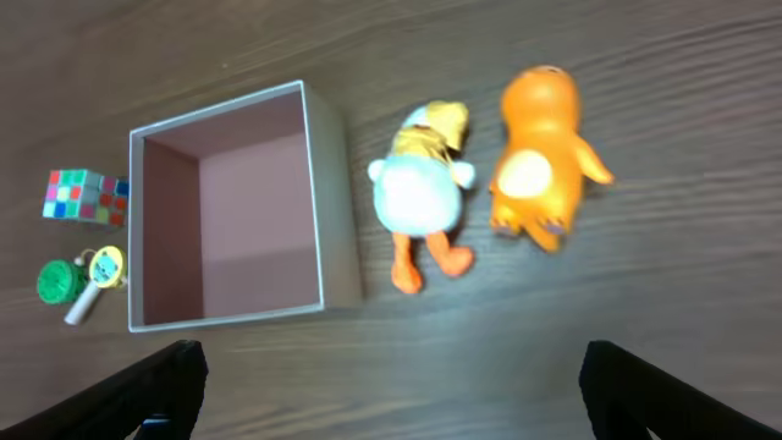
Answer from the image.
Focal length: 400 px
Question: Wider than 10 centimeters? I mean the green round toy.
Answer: no

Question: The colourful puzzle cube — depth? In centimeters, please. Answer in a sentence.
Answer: It's about 44.3 centimeters away.

